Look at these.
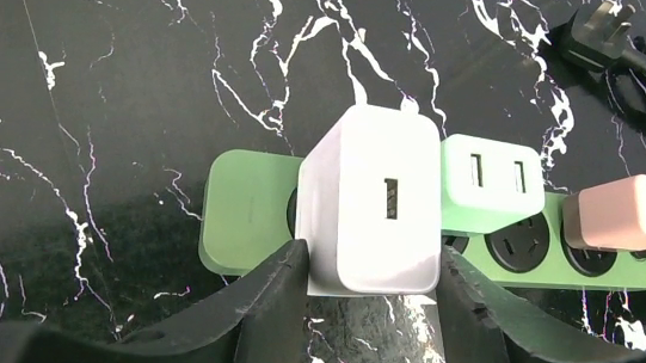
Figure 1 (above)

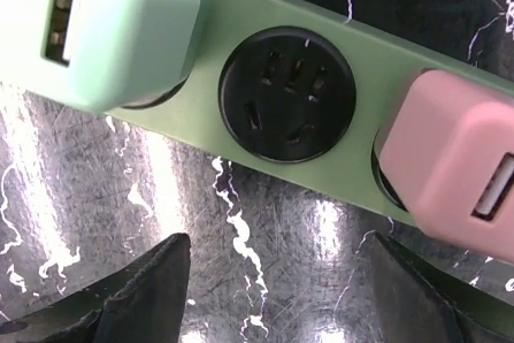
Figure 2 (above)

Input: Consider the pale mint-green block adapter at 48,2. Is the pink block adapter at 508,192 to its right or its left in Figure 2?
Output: Right
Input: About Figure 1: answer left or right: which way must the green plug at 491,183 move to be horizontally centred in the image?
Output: Left
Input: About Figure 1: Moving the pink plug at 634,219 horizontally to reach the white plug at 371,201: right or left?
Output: Left
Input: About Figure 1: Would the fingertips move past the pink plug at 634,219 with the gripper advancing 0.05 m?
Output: Yes
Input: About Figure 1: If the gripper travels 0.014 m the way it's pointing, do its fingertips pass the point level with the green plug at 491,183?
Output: No
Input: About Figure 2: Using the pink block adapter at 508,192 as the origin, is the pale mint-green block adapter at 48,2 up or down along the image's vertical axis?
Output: Up
